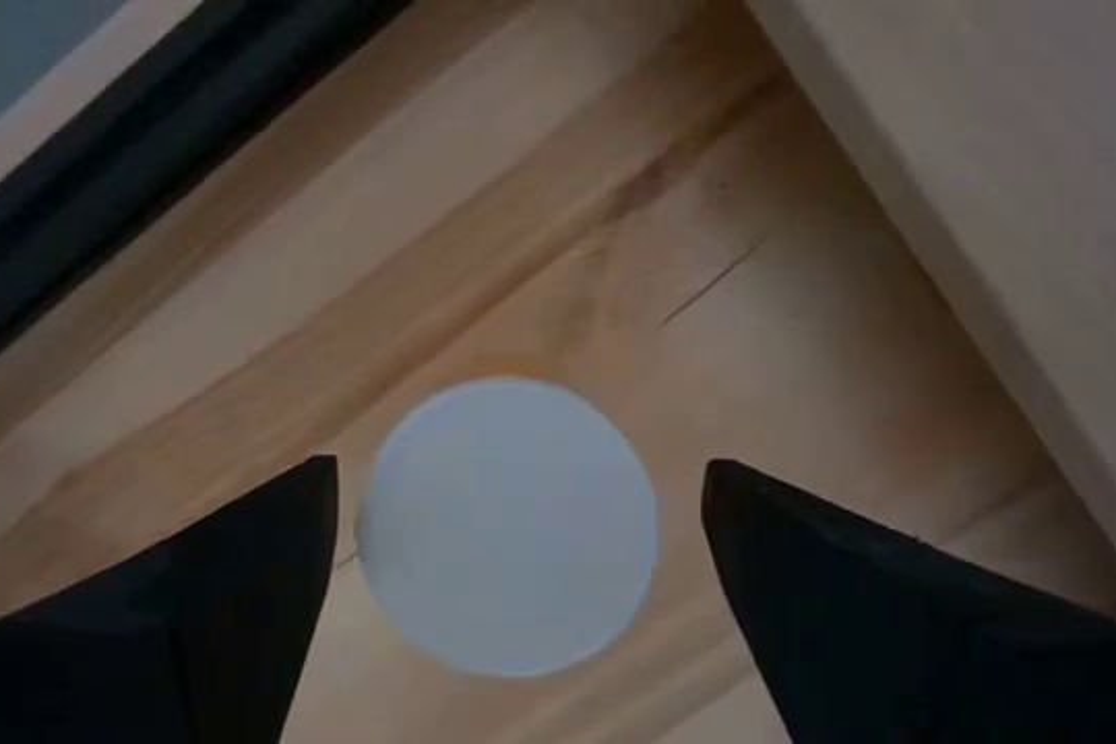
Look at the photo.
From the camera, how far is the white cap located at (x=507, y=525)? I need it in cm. 9.6 centimetres
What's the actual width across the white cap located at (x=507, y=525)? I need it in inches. 1.6 inches
